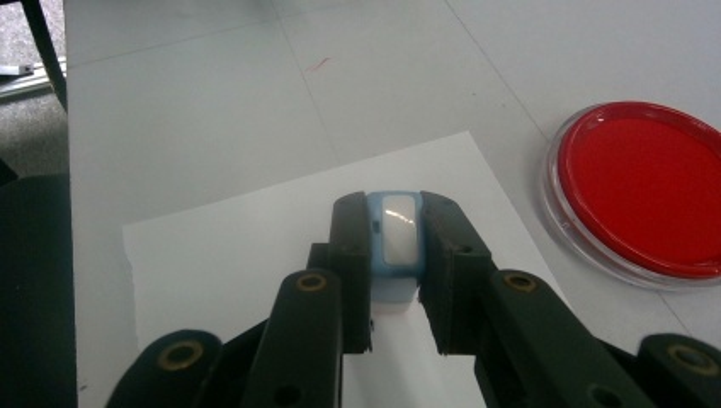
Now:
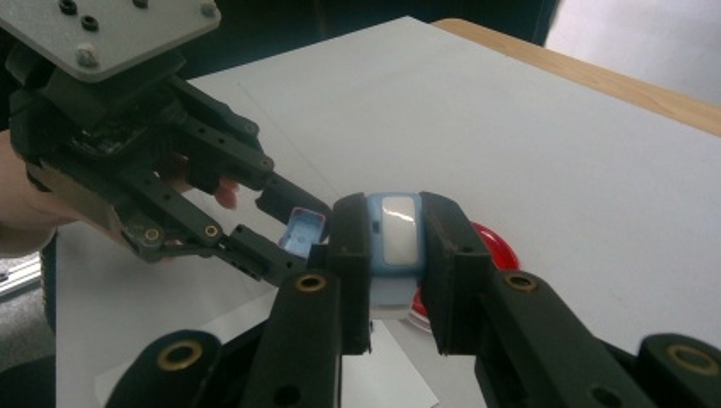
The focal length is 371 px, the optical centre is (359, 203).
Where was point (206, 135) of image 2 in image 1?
out of view
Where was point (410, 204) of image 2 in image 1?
moved
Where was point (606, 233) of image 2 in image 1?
out of view
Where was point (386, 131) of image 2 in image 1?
out of view
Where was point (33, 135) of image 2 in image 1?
out of view
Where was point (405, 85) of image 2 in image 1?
out of view
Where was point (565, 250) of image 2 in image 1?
out of view
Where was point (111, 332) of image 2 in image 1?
[142, 165]
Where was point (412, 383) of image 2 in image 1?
hidden
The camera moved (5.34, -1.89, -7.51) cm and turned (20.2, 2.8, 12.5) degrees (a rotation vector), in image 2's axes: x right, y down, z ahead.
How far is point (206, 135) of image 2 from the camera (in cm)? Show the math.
Same point in image 1: out of view, so can't triangulate
Estimated depth ~ 17.7 cm
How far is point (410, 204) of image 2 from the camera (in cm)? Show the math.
Same point in image 1: it moved, so can't triangulate
Estimated depth ~ 9.4 cm
